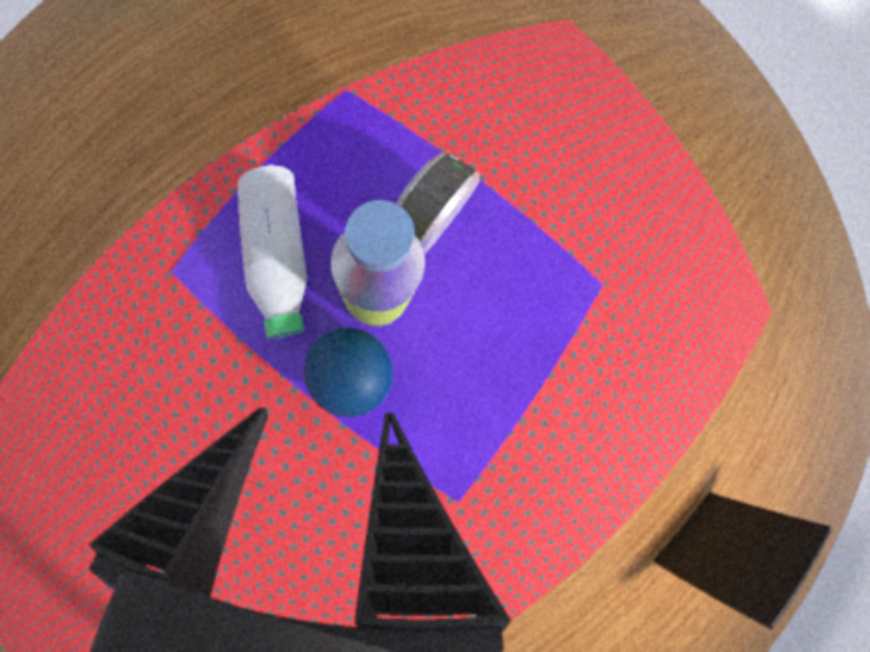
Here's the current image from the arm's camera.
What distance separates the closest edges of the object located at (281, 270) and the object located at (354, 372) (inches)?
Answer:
0.6 inches
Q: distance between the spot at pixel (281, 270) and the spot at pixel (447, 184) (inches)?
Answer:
5.3 inches
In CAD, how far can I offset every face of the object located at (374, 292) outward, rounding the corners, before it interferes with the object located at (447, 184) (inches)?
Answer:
0.4 inches
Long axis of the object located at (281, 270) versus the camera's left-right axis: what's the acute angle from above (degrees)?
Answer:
77 degrees
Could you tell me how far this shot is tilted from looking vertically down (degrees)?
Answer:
11 degrees
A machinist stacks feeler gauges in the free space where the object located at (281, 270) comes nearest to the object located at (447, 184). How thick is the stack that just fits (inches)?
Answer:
2.7 inches
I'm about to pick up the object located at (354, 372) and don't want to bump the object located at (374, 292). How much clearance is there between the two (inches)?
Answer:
0.3 inches
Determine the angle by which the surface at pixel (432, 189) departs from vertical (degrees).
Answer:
76 degrees
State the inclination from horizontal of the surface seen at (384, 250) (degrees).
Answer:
0 degrees
